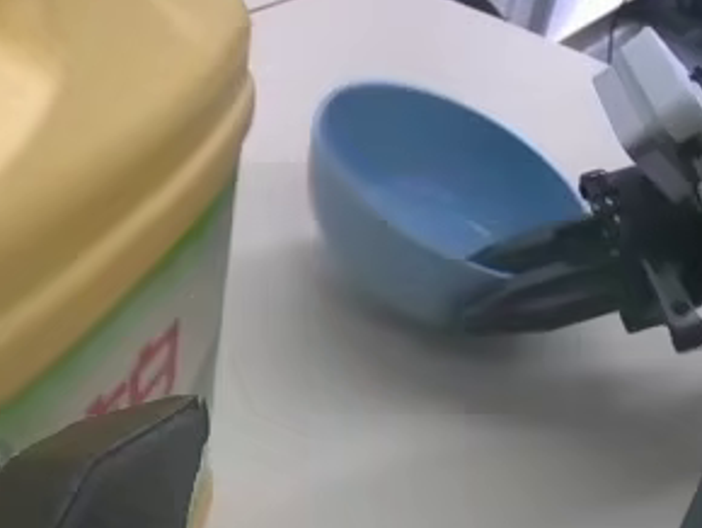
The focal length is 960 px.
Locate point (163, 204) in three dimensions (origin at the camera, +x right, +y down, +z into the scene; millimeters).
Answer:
(-29, -9, 155)

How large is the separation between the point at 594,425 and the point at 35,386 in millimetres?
266

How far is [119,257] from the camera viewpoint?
0.143m

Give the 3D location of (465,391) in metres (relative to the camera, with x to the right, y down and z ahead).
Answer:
(0.044, 0.049, 0.364)

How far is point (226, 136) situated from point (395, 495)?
173 mm

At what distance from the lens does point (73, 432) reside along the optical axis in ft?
0.278

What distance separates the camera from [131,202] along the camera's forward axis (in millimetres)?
147

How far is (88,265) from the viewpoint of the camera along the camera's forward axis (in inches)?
5.37

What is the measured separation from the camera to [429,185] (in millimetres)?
467

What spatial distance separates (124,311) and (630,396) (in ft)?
0.884

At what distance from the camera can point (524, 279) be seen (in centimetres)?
37.4

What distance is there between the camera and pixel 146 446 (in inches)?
3.35

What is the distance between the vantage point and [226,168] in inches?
7.20

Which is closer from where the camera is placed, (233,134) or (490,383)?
(233,134)

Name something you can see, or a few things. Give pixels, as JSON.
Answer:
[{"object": "bowl", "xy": [432, 216]}]

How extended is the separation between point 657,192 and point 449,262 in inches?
3.31
